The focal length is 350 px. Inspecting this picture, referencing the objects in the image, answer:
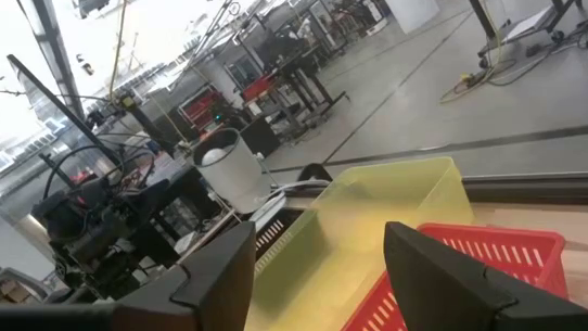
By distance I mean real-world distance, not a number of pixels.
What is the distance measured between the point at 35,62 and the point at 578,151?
13.014 ft

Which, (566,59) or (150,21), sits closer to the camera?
(566,59)

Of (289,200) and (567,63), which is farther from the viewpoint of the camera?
(567,63)

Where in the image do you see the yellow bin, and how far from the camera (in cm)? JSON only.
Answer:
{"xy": [374, 226], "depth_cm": 46.4}

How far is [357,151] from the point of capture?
3277 mm

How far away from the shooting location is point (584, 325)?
0.04 metres

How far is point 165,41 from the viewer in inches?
134.59

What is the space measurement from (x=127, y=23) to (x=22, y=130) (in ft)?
4.37

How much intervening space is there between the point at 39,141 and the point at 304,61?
2.65m

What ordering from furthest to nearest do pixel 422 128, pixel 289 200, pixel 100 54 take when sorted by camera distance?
pixel 100 54, pixel 422 128, pixel 289 200

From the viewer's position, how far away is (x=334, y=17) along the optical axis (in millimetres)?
3877

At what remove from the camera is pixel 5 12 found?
2.59m

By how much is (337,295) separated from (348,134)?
321.5cm

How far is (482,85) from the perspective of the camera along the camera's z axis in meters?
2.81

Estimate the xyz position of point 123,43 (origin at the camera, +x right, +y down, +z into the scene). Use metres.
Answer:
(-1.604, -1.139, 3.297)

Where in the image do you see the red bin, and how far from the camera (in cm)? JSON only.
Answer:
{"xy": [526, 254], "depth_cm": 24.0}

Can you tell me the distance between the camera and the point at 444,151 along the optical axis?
233.9 cm

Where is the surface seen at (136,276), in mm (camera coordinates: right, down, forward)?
(-319, 224, 701)

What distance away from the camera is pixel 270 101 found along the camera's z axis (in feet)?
12.50
